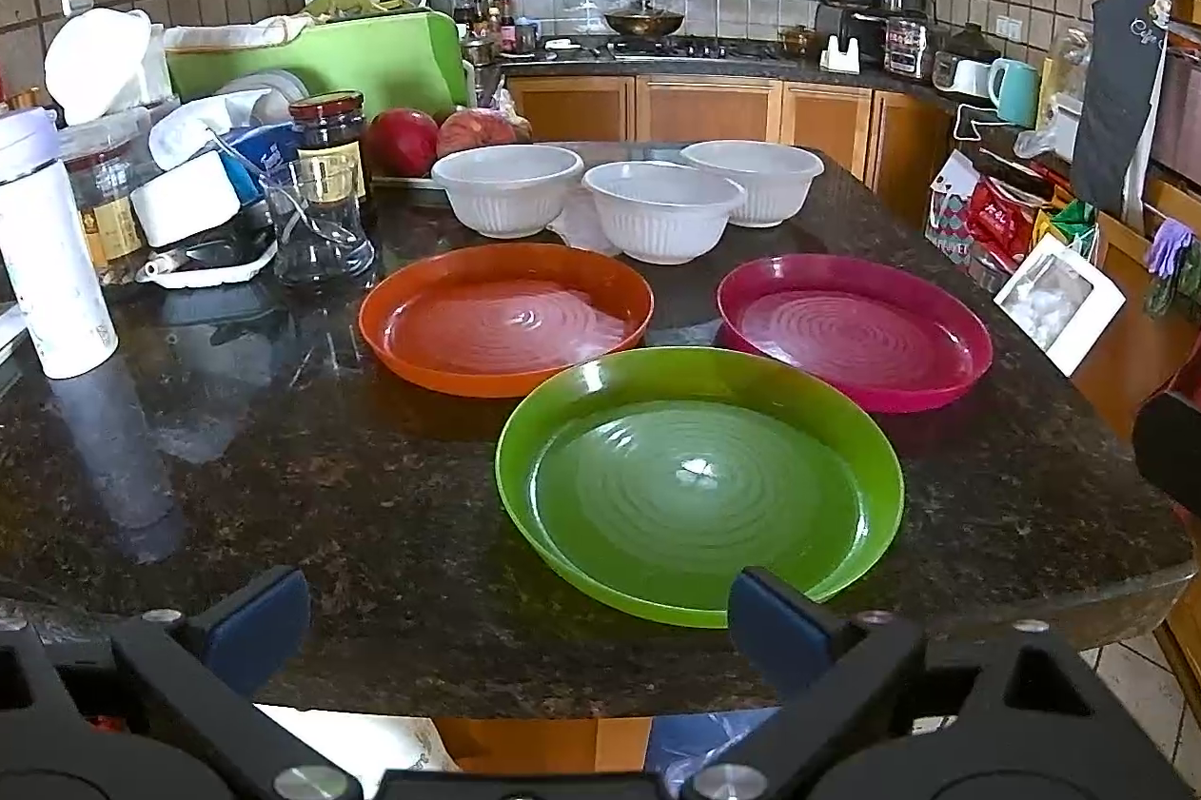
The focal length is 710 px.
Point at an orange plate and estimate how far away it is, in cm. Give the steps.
Position in the image: (482, 320)
Edges: (359, 325), (651, 315)
Span in the image = sqrt((651 - 359)**2 + (325 - 315)**2) = 292 px
Real span ~ 17.9 cm
Depth = focal length * real span / span in the image = 710 * 17.9 / 292 = 43.5 cm
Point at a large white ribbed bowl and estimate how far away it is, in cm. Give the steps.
Position in the image: (661, 212)
Edges: (598, 212), (731, 212)
Span in the image = 731 - 598 = 133 px
Real span ~ 9.5 cm
Depth = focal length * real span / span in the image = 710 * 9.5 / 133 = 50.7 cm
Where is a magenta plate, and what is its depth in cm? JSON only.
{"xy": [868, 328], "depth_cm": 42.2}
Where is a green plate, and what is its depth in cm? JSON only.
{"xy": [657, 474], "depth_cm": 32.2}
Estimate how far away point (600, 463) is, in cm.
32.9
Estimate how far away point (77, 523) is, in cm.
31.0
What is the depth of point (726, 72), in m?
2.387
